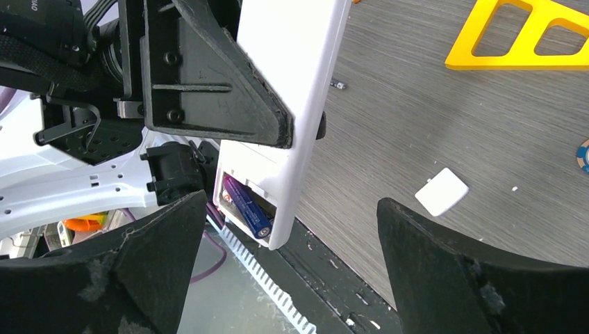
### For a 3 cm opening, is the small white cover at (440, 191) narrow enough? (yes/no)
No.

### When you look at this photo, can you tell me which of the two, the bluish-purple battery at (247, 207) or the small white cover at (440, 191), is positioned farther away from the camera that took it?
The small white cover.

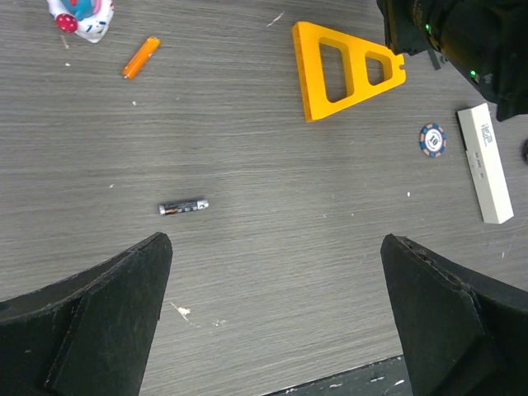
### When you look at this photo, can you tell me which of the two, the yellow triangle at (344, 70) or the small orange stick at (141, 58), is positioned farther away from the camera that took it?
The yellow triangle.

